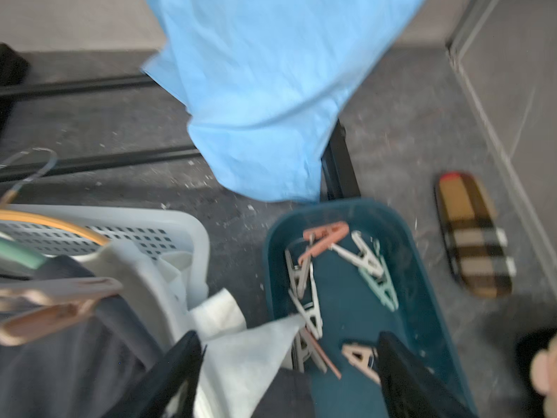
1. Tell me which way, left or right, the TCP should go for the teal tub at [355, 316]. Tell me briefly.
That's right.
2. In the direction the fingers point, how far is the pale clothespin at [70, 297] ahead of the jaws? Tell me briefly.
Looks like 2.5 cm.
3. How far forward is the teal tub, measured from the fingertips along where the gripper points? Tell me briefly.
About 13.6 cm.
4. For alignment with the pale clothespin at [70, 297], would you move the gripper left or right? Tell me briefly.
Left, as far as I can tell.
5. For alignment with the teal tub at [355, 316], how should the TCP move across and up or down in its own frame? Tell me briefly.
It's 7.3 cm right and 14.8 cm down.
